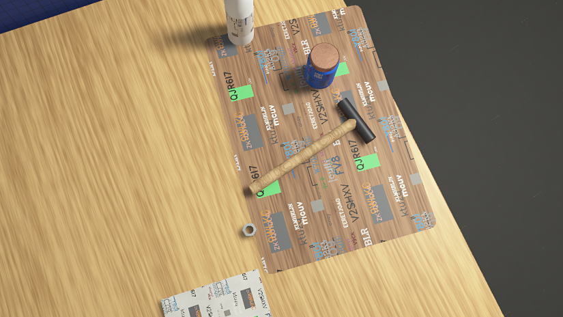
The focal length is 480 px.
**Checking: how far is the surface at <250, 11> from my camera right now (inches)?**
~39.3 inches

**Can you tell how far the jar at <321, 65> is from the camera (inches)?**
~39.5 inches

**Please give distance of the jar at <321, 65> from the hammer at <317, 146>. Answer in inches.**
~6.7 inches

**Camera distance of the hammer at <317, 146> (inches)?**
~40.9 inches

